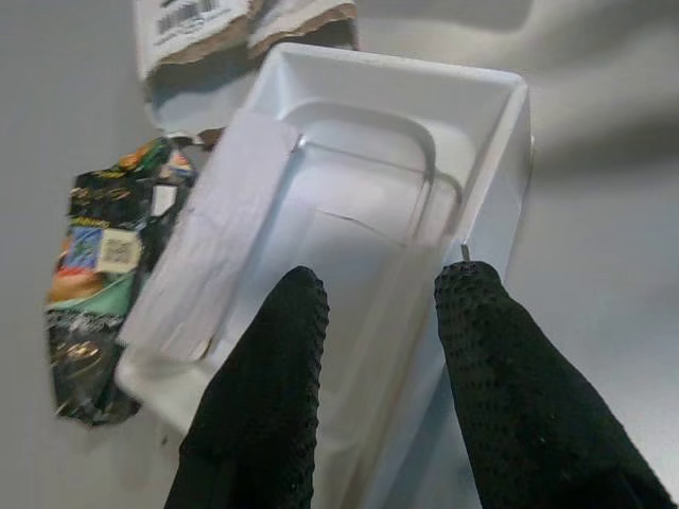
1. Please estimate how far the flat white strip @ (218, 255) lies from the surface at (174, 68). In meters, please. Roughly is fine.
0.10 m
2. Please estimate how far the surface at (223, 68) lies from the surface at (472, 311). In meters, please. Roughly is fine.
0.17 m
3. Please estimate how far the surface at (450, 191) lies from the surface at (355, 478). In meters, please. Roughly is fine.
0.09 m
